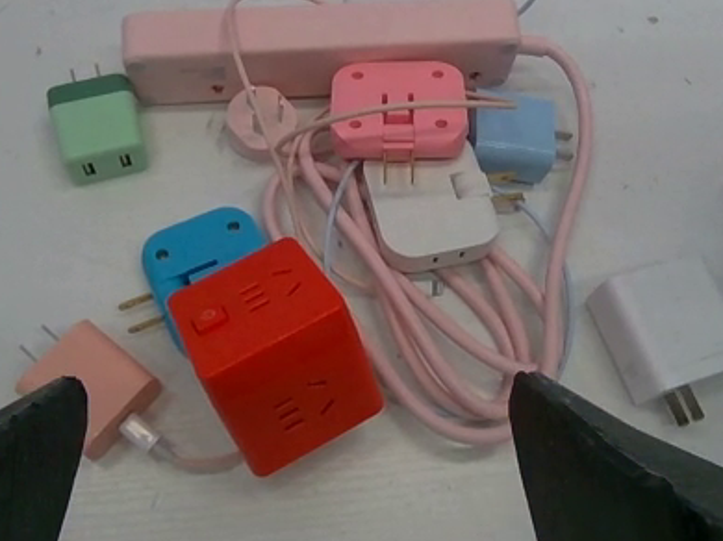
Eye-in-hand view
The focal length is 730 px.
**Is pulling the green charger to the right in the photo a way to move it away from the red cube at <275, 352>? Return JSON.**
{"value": "no"}

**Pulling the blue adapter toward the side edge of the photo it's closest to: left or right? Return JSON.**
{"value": "left"}

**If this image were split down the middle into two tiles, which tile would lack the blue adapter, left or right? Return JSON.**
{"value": "right"}

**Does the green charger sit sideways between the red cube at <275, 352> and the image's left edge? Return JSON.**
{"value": "yes"}

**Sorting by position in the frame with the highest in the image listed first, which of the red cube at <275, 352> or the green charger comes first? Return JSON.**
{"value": "the green charger"}

